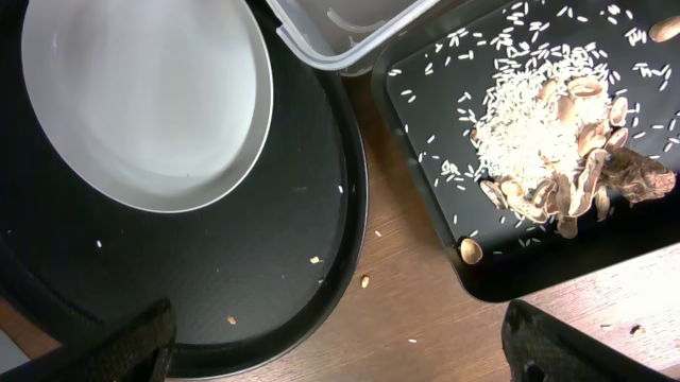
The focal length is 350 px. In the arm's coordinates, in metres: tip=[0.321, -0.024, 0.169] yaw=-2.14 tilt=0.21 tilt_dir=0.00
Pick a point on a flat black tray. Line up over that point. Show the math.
Flat black tray: at (426, 138)
Where the gripper would land: (363, 182)
Error right in the image: about 0.045 m
Error up in the image: about 0.032 m
Image right, in the arm's axes = (cos(yaw), sin(yaw)) = (cos(-2.14), sin(-2.14)) = (-0.539, -0.842)
Image up, in the arm's axes = (-sin(yaw), cos(yaw)) = (0.842, -0.539)
Move = error right * image right + error up * image up = 0.045 * (-0.539, -0.842) + 0.032 * (0.842, -0.539) = (0.003, -0.055) m
New position = tip + move = (0.321, -0.024) + (0.003, -0.055) = (0.324, -0.079) m
Distance to move = sqrt(0.003^2 + (-0.055)^2) = 0.055 m
Lined up to begin with (within 0.02 m)? 0.055 >= 0.02, so no
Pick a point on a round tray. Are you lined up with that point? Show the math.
Round tray: at (266, 264)
Where the gripper would land: (363, 182)
Error right in the image: about -0.082 m
Error up in the image: about -0.078 m
Image right, in the arm's axes = (cos(yaw), sin(yaw)) = (cos(-2.14), sin(-2.14)) = (-0.539, -0.842)
Image up, in the arm's axes = (-sin(yaw), cos(yaw)) = (0.842, -0.539)
Move = error right * image right + error up * image up = -0.082 * (-0.539, -0.842) + (-0.078) * (0.842, -0.539) = (-0.021, 0.111) m
New position = tip + move = (0.321, -0.024) + (-0.021, 0.111) = (0.300, 0.087) m
Distance to move = sqrt((-0.021)^2 + 0.111^2) = 0.113 m
Lined up (within 0.02 m)? 0.113 >= 0.02, so no
